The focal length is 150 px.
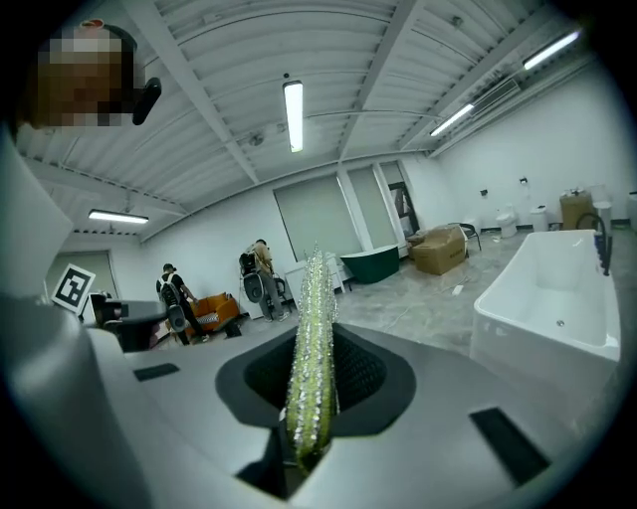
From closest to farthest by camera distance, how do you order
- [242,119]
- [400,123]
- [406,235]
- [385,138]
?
[242,119] < [400,123] < [385,138] < [406,235]

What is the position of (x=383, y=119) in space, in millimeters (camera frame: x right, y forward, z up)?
(1231, 2153, 2480)

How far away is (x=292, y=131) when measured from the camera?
1635mm

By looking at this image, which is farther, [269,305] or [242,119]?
[269,305]

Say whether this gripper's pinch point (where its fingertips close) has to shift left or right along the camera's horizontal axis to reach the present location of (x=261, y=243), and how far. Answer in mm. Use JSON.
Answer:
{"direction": "left", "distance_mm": 1028}

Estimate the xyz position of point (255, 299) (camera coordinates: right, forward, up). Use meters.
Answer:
(-1.024, 2.262, -0.794)

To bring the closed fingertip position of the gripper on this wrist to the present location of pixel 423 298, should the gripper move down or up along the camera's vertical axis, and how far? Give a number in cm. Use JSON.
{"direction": "down", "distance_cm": 57.2}

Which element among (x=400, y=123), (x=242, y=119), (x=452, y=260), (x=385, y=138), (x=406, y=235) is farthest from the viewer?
(x=406, y=235)

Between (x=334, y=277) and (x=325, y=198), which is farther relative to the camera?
(x=325, y=198)

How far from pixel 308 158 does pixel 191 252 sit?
3.534m

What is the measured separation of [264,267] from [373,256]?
77.10 inches

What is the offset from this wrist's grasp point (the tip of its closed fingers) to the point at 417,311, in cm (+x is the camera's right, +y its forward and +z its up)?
(116.1, 138.3, -65.7)

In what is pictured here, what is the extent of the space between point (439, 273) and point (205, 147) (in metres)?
4.056

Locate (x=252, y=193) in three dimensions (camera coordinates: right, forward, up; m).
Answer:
(-1.538, 3.197, 1.342)

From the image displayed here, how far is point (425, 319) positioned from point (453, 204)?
4.272 metres

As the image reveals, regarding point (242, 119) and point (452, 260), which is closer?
point (242, 119)

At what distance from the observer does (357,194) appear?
11.395 ft

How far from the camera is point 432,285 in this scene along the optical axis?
6.081 ft

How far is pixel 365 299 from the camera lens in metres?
2.288

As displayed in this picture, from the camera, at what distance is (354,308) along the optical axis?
2.132 meters

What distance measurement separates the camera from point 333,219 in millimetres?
3457

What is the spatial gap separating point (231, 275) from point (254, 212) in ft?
5.119

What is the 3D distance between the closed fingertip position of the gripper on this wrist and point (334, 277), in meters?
2.784

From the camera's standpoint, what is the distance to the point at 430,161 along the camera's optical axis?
3464mm

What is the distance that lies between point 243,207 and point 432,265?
3.982m

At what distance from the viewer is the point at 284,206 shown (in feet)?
10.918

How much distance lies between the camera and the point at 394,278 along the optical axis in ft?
8.633
